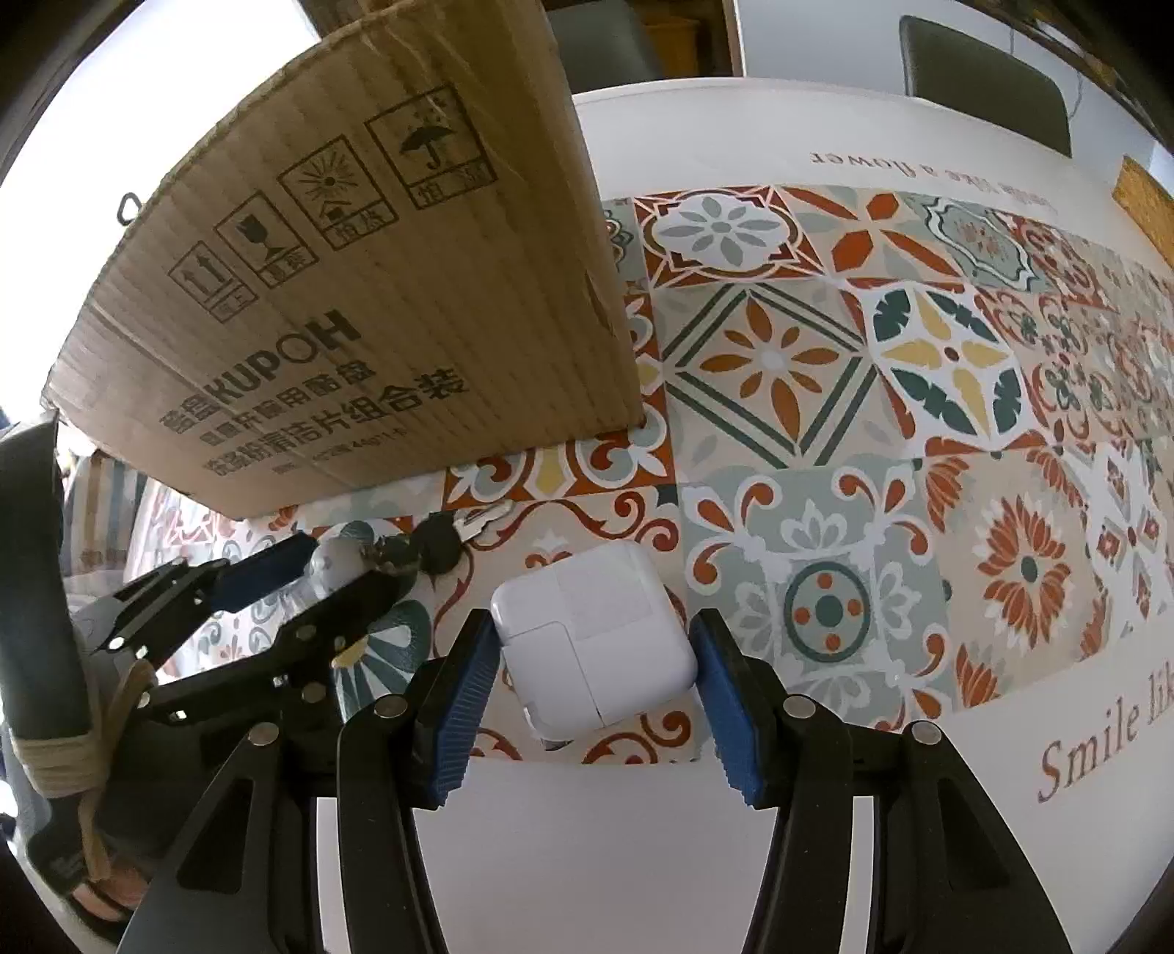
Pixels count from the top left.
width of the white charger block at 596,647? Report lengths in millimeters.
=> 40 millimeters
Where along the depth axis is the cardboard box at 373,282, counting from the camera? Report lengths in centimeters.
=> 8.4 centimeters
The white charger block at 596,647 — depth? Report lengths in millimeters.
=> 97 millimeters
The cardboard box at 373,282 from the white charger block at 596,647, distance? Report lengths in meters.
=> 0.097 meters
